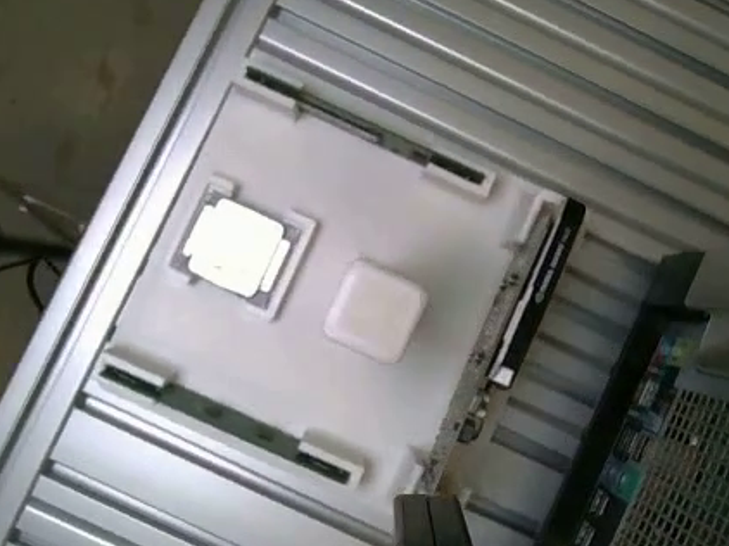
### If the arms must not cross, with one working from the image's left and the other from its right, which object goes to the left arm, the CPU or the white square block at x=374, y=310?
the CPU

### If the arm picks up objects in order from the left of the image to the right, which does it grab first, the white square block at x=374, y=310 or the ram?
the white square block

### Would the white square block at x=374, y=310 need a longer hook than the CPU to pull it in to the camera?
no

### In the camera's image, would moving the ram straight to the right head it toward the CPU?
no

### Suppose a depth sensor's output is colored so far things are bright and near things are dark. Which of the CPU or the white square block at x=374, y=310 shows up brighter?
the CPU

